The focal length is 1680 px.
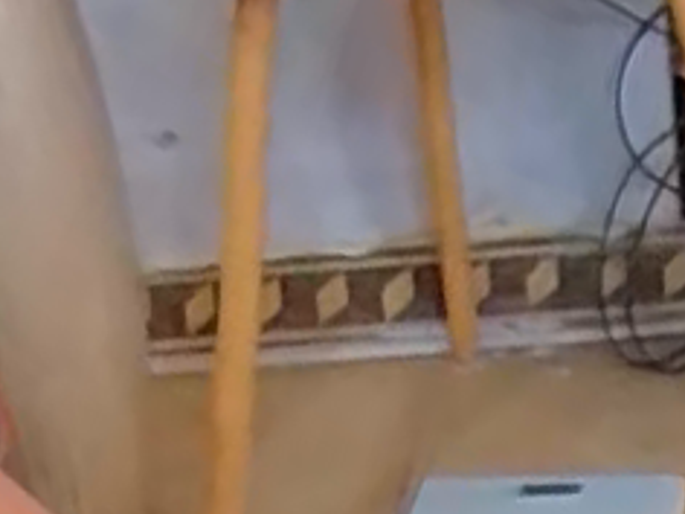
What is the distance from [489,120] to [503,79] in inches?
2.40

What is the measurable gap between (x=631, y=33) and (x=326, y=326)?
17.96 inches

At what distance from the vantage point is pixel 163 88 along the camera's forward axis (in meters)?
1.781

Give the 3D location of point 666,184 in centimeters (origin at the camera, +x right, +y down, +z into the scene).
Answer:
(33.7, -7.5, 173.4)

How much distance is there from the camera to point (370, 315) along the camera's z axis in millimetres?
1844

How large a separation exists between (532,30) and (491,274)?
10.41 inches

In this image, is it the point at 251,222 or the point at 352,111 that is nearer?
the point at 251,222

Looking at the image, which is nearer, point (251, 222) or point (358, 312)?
point (251, 222)

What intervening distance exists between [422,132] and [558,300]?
23.7 centimetres

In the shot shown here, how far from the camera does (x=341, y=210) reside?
6.019 ft

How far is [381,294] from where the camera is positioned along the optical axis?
1834 millimetres

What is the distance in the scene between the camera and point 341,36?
1.717m

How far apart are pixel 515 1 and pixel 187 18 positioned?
1.133ft

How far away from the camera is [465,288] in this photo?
1.781 meters

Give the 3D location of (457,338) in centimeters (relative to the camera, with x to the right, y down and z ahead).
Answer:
(12.2, 8.6, 178.4)

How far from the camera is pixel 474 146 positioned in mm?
1912

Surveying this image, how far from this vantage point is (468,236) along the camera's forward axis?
1.770 meters

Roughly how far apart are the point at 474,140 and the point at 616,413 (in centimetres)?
37.7

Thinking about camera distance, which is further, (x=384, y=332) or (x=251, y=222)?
(x=384, y=332)

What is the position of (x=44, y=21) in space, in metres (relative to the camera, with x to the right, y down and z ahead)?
(-0.241, -0.192, 1.388)

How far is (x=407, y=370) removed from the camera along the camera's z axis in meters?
1.809
